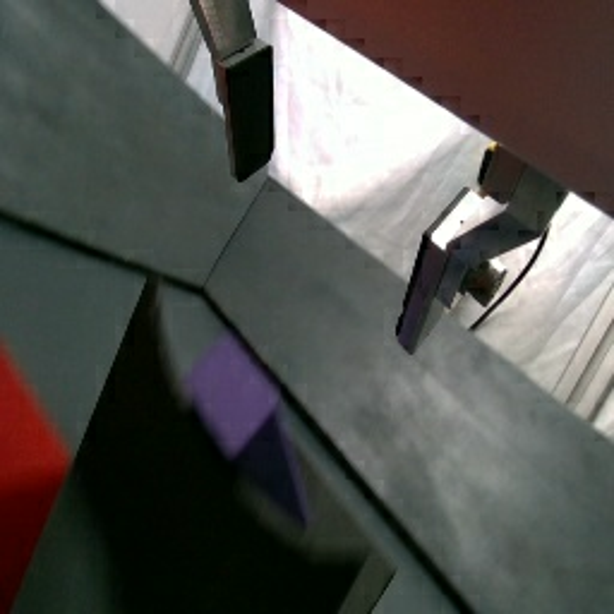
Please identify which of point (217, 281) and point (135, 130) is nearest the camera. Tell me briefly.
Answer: Should be point (135, 130).
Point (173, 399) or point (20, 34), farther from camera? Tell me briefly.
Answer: Point (20, 34) sits farther back.
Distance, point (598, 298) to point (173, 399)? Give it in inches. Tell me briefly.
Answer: Roughly 20.4 inches.
